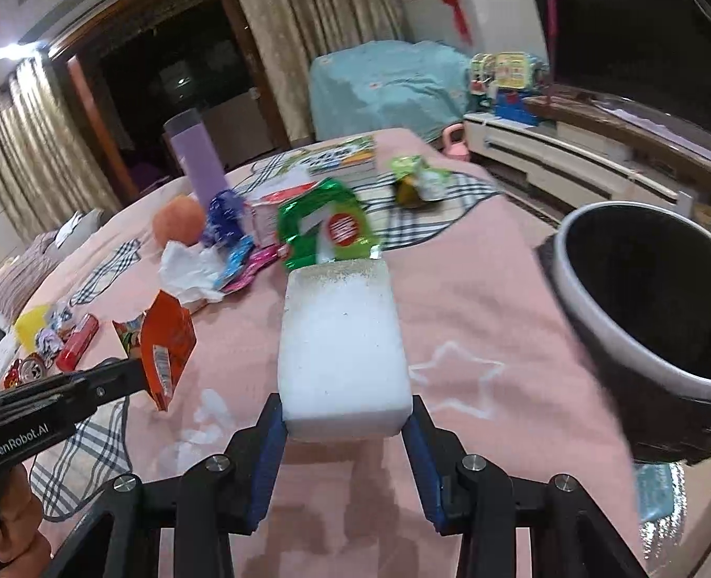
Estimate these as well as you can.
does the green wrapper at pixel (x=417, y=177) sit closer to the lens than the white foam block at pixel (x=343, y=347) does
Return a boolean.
false
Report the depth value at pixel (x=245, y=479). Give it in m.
0.066
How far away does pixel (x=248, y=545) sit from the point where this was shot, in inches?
4.6
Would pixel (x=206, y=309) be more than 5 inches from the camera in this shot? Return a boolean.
true
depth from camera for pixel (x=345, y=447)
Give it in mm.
152
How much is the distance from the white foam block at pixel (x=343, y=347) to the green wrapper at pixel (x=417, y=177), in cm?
26.0
